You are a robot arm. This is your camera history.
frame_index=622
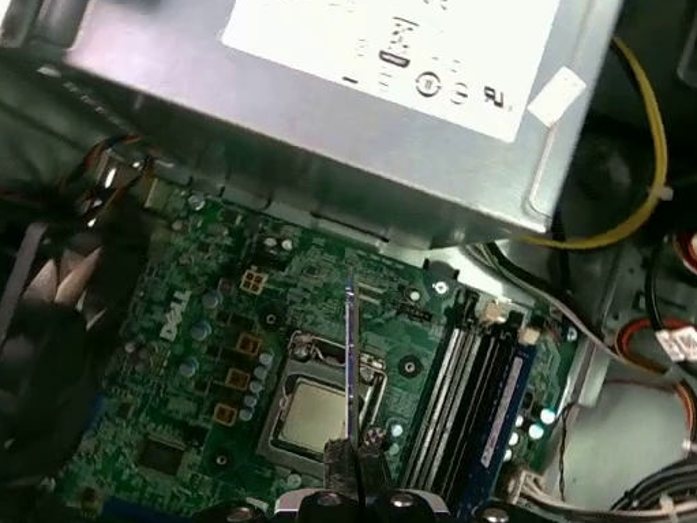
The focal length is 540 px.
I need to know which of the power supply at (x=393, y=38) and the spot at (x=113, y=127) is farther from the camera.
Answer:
spot at (x=113, y=127)
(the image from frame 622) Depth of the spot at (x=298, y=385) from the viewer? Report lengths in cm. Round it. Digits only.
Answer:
27
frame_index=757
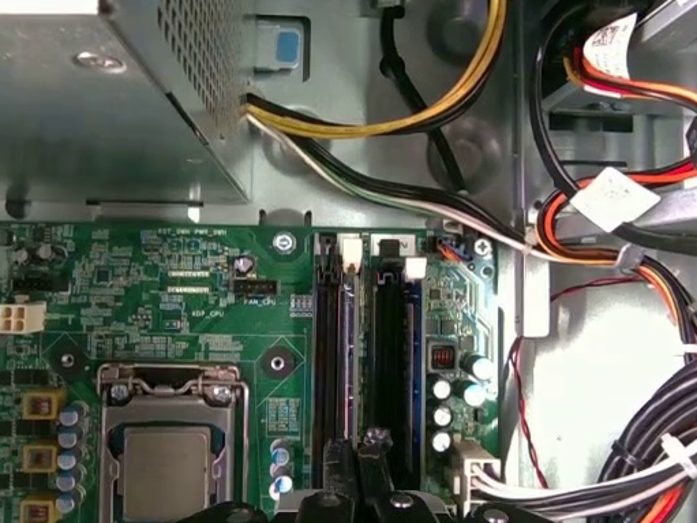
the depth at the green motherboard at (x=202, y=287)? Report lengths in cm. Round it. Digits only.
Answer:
19
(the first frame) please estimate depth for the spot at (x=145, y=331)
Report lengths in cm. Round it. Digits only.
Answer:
27
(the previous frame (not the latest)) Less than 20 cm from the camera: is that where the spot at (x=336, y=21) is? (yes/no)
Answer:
yes
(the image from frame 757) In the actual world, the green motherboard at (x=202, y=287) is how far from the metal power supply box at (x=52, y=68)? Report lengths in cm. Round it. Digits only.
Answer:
13
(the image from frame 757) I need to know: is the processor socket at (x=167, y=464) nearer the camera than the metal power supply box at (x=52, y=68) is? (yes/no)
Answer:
no
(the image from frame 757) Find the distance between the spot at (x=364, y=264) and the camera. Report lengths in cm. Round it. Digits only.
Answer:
19
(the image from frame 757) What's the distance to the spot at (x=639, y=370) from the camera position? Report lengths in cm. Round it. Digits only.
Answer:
22
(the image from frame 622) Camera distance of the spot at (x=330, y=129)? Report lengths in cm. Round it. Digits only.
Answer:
14
